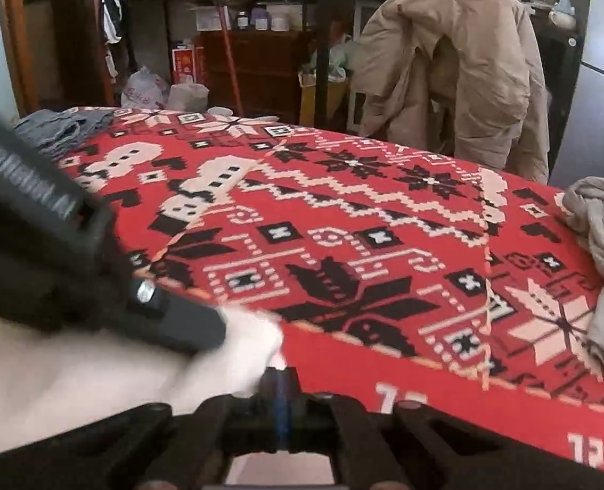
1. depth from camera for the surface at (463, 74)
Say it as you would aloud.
eighty-four centimetres
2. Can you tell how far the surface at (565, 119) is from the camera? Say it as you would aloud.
one hundred fifteen centimetres
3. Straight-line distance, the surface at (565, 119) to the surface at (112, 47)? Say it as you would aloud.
two hundred fifteen centimetres
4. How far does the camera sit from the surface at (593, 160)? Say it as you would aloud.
one hundred sixteen centimetres
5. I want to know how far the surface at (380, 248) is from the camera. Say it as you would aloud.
twenty-eight centimetres
